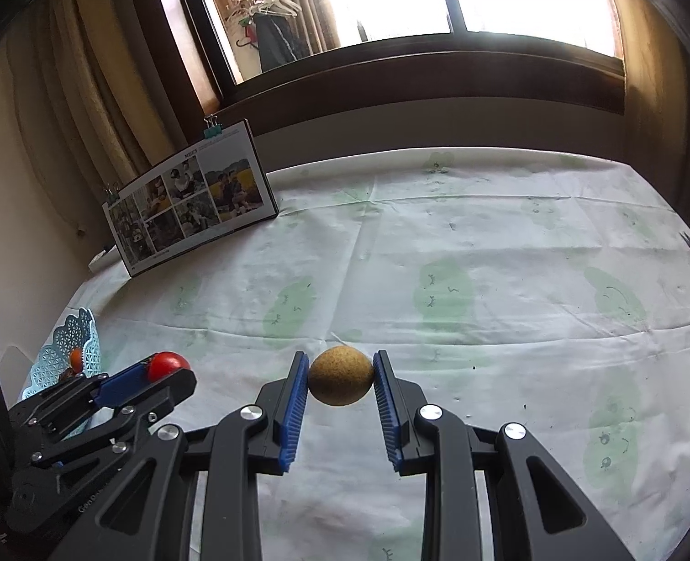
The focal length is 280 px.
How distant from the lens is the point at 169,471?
47 millimetres

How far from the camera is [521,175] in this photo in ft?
0.948

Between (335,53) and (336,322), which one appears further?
(335,53)

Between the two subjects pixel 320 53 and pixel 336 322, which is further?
pixel 320 53

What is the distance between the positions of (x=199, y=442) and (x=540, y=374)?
173 millimetres

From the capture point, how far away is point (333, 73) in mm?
525

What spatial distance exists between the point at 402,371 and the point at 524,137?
2.117 feet

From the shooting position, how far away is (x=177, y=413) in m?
0.174

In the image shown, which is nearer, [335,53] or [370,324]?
[370,324]

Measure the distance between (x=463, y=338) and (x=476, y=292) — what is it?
0.136 ft

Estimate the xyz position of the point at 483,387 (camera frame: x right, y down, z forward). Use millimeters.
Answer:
(80, 61, 139)

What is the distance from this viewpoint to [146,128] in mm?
583

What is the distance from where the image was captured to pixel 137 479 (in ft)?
0.138

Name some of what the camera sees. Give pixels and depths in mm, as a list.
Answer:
- table (503, 241): 219 mm
- rough brown fruit (340, 375): 108 mm

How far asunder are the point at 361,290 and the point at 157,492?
0.642ft

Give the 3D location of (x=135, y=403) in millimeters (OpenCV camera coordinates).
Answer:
(-103, 60, 100)

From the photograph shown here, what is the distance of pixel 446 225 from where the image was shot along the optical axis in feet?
0.828

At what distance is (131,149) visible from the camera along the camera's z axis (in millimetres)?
600
